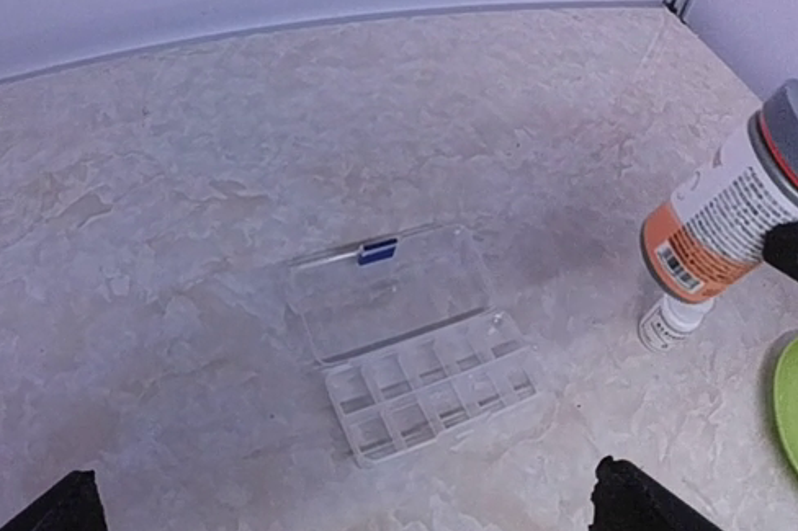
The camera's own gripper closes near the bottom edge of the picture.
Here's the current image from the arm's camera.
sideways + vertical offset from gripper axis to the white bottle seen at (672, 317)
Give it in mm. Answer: To line the gripper up with the white bottle seen at (672, 317) in its own frame, it should move 223 millimetres to the right and 123 millimetres down.
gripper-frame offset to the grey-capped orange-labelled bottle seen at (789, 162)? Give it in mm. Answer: Shift 169 millimetres to the right, 31 millimetres up and 102 millimetres forward.
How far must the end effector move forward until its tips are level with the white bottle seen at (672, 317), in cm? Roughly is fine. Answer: 22 centimetres along the approach axis.
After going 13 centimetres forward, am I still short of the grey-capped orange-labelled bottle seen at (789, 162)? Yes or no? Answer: No
